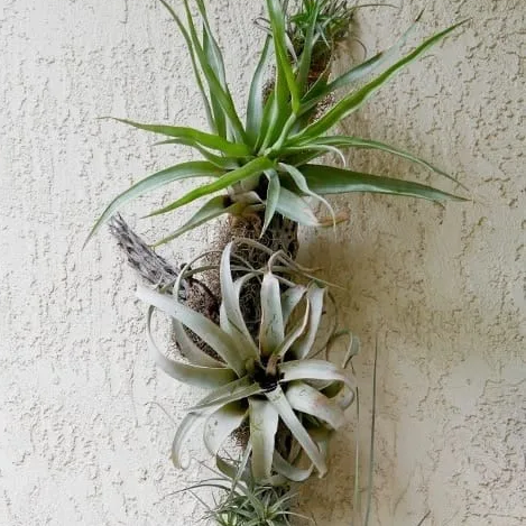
Teleop here, how wide is the silvery air plant located at (x=258, y=370) so I can set the jaws? In mm, please.

241 millimeters

What is the Euclidean distance between the green leaf located at (x=370, y=88) and the tillandsia rosette located at (x=276, y=117)? In mm, please.

97 millimeters

